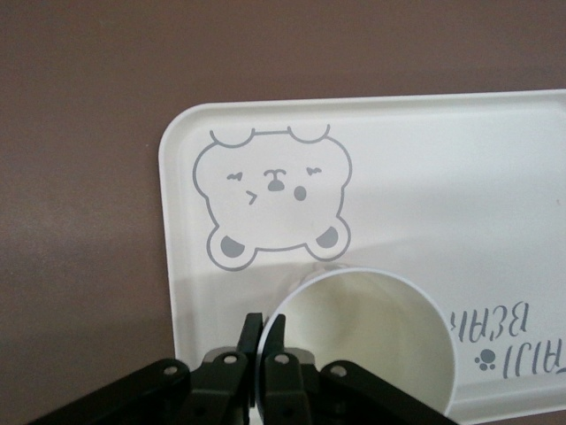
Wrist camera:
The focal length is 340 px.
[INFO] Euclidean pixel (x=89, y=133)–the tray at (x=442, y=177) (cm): 23.5
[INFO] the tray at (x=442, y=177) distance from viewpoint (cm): 23.8
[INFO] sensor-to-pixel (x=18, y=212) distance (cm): 20.7
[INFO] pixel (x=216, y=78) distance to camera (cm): 22.3
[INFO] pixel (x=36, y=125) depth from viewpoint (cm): 20.9
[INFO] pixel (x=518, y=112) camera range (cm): 24.6
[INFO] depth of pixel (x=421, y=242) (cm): 23.6
